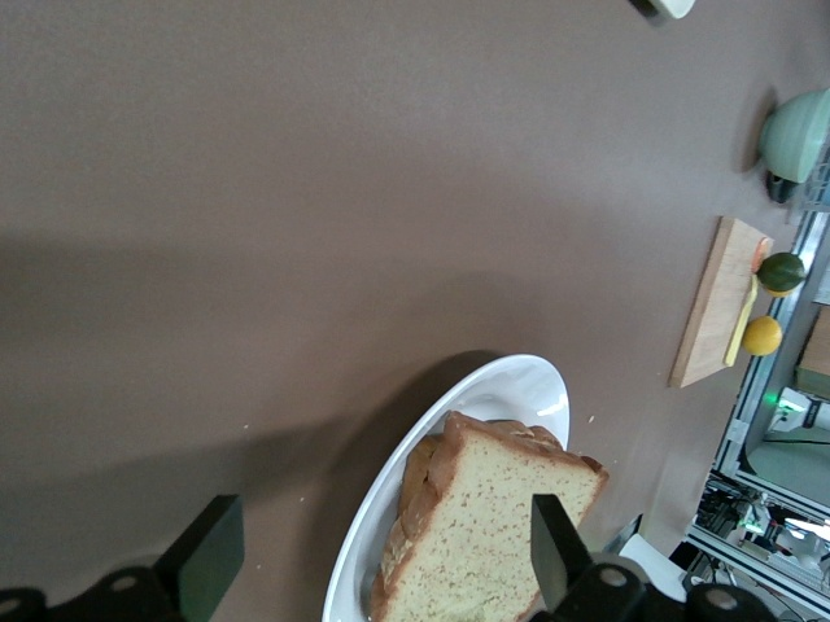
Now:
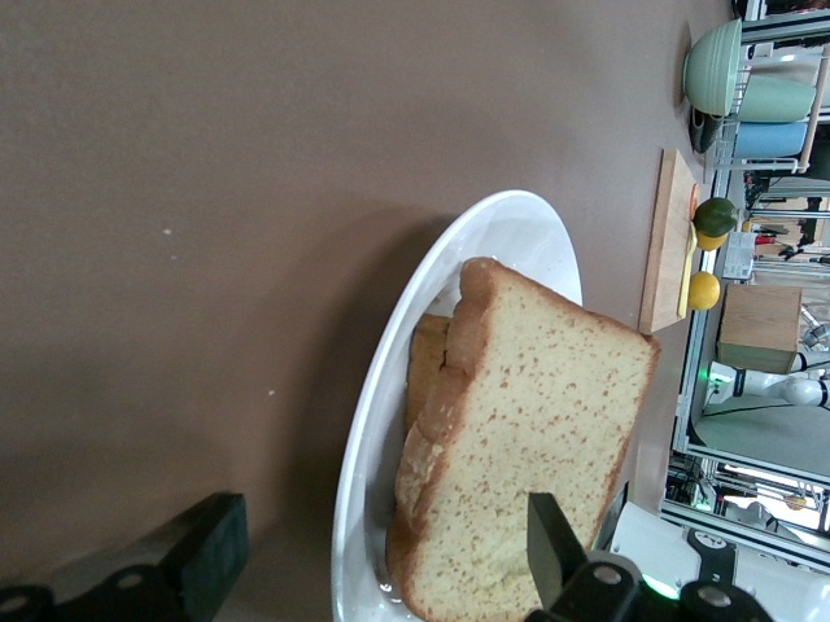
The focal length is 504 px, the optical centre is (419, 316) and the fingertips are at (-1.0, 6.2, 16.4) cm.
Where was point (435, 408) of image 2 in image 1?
[413, 512]
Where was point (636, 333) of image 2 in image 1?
[585, 465]
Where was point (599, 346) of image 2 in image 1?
[549, 477]
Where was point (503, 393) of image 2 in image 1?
[463, 510]
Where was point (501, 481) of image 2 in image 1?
[455, 566]
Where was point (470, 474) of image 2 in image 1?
[431, 561]
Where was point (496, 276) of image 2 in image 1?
[465, 434]
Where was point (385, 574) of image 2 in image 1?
[367, 612]
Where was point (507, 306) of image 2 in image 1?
[472, 453]
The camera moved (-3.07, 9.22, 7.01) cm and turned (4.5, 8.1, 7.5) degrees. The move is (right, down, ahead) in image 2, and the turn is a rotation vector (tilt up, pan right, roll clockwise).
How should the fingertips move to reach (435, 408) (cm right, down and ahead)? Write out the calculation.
Same point in image 1: (413, 512)
Lens distortion: small
With the camera's turn undone = (413, 512) rotated by (-4.5, -8.1, -7.5) degrees = (369, 565)
Shift in y = 565 - 408 = 157 px
Pixels from centre = 565 - 316 = 249 px
Depth = (focal length * move down - pixels from centre * move ahead) / shift = (504 * 9.22 - 249 * 7.01) / 157 = (4646.88 - 1745.49) / 157 = 2901.39 / 157 = 18.5 cm
Right of the camera = (x - centre x) * depth / focal length = (435 - 419) * 18.5 / 504 = 0.6 cm
Down from the camera = (y - centre y) * depth / focal length = (408 - 316) * 18.5 / 504 = 3.4 cm
Offset = (right, down, depth) - fingertips = (0.6, 3.4, 18.5) - (-1.0, 6.2, 16.4) = (1.6, -2.8, 2.1) cm
If I closed now, would that point be between the fingertips? no
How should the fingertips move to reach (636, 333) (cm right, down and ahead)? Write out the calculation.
Same point in image 1: (585, 465)
Lens distortion: small
With the camera's turn undone = (585, 465) rotated by (-4.5, -8.1, -7.5) degrees = (532, 484)
Shift in y = 484 - 333 = 151 px
Pixels from centre = 484 - 316 = 168 px
Depth = (focal length * move down - pixels from centre * move ahead) / shift = (504 * 9.22 - 168 * 7.01) / 151 = (4646.88 - 1177.68) / 151 = 3469.2 / 151 = 23.0 cm
Right of the camera = (x - centre x) * depth / focal length = (636 - 419) * 23.0 / 504 = 9.9 cm
Down from the camera = (y - centre y) * depth / focal length = (333 - 316) * 23.0 / 504 = 0.8 cm
Offset = (right, down, depth) - fingertips = (9.9, 0.8, 23.0) - (-1.0, 6.2, 16.4) = (10.9, -5.4, 6.6) cm
If I closed now, would that point be between the fingertips? no
